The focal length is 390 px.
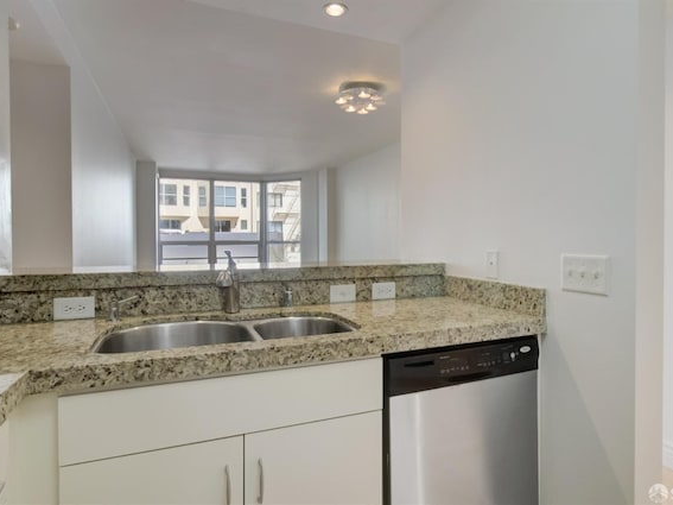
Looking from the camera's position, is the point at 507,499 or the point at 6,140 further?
the point at 6,140

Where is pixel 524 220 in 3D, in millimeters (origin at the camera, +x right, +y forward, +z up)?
(703, 1456, 120)

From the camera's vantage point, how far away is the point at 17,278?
4.39 feet

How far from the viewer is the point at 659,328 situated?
1.14 meters

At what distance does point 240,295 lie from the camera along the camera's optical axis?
1603 millimetres

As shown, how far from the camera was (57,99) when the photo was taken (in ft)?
8.28

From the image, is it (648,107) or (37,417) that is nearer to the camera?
(37,417)

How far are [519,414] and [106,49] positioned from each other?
307cm

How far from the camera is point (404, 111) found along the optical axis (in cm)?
227

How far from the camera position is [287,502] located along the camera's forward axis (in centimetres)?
104

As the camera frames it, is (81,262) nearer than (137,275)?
No

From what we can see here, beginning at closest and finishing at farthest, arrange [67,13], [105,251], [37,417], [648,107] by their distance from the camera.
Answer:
[37,417]
[648,107]
[67,13]
[105,251]

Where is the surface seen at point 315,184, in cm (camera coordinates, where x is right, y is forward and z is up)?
(-39, 738, 126)

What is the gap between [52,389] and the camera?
0.87 m

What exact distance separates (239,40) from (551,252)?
218 cm

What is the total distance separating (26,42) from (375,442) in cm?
271

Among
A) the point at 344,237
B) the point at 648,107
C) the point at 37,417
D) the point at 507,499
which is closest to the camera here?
the point at 37,417

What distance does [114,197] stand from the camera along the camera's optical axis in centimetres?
426

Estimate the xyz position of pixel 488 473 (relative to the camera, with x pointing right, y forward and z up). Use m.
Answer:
(0.51, 1.31, -0.74)

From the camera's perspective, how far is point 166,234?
757 centimetres

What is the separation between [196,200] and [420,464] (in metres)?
7.31

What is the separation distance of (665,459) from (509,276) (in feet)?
5.35

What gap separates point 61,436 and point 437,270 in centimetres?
153
